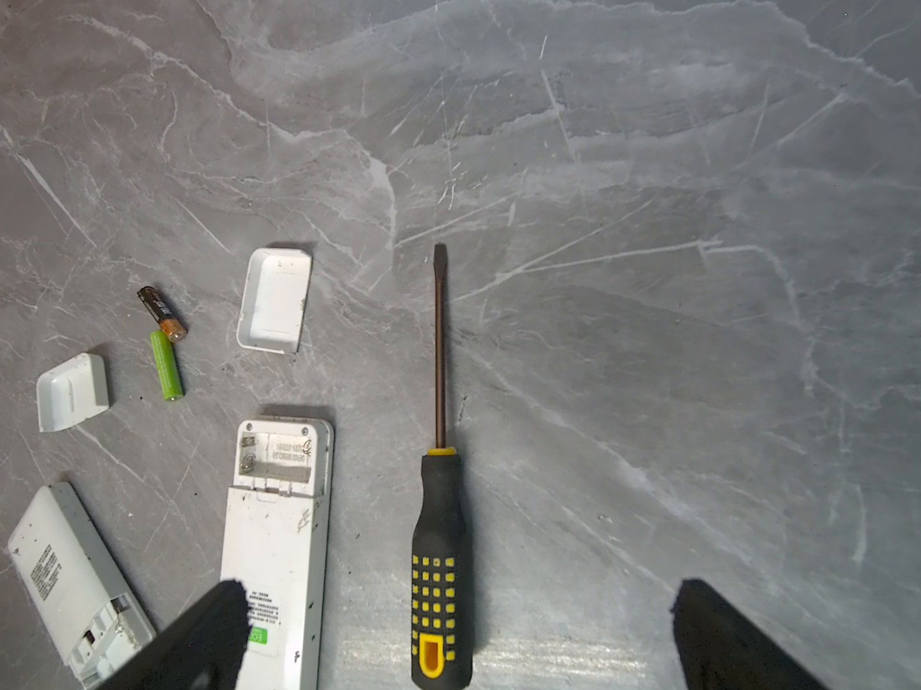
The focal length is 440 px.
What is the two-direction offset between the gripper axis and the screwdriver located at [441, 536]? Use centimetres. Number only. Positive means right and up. -0.6, -6.4
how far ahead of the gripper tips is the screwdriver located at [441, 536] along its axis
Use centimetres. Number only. 7.4
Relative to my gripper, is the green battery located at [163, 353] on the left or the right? left
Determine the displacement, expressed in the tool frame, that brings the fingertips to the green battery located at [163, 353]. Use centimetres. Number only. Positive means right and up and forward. -18.0, -3.5, 18.4
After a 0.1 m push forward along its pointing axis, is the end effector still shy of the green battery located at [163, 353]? Yes
